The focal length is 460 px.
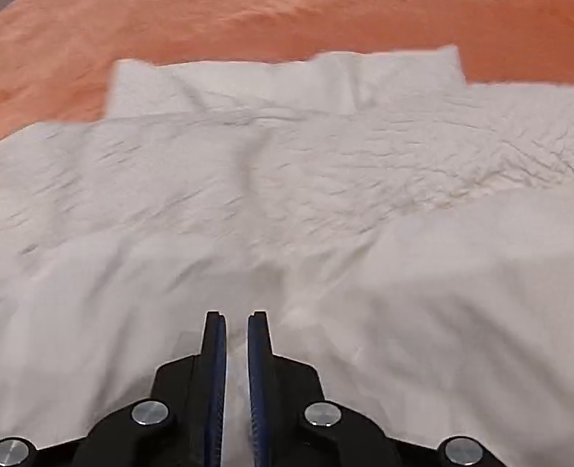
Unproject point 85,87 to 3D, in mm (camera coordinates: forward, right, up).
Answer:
(392, -193, 141)

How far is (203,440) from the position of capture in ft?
0.238

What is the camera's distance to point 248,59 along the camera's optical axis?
381 mm

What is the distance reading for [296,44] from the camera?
0.388 metres

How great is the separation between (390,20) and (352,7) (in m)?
0.048

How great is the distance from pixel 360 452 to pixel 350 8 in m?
0.450

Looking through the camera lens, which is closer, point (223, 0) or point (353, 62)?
point (353, 62)

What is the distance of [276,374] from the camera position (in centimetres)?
9.4

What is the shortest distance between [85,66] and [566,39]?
0.501 m

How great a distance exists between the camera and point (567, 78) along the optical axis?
0.326 metres

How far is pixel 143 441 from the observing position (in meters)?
0.068

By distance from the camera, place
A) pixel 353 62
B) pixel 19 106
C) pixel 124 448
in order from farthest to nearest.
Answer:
pixel 19 106 > pixel 353 62 > pixel 124 448

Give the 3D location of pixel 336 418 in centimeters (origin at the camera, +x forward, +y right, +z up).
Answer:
(7.8, 1.0, -3.4)

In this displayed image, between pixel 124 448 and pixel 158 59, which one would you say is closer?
pixel 124 448

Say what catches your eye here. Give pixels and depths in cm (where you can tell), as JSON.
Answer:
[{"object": "garment", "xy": [421, 259]}, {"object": "bed cover", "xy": [310, 7], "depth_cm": 43.8}]

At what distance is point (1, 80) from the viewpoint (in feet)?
1.448

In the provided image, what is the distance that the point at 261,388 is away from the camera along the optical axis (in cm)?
8.8

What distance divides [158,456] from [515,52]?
420 mm
